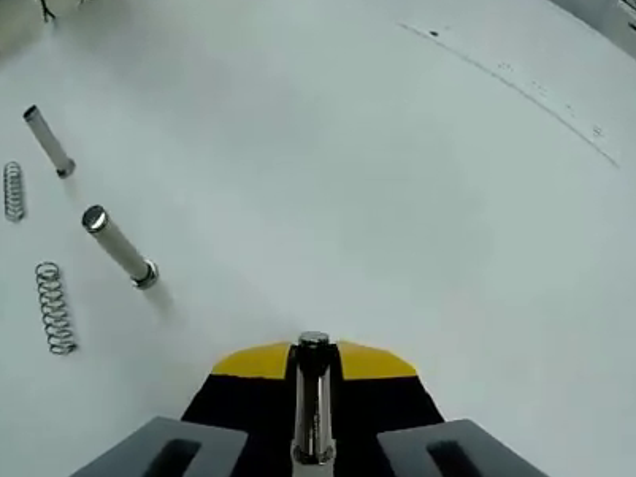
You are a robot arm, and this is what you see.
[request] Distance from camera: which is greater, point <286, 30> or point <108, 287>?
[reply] Point <286, 30> lies farther out.
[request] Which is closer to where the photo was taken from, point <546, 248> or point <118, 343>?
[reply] point <118, 343>
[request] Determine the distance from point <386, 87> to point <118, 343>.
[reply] Estimated: 0.261 m.
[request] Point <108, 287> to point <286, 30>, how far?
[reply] Best guess: 0.288 m.
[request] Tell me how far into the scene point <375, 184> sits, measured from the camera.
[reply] About 0.201 m from the camera.
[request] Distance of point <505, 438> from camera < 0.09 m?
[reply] nope
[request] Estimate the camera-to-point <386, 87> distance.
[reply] 0.253 m or so.
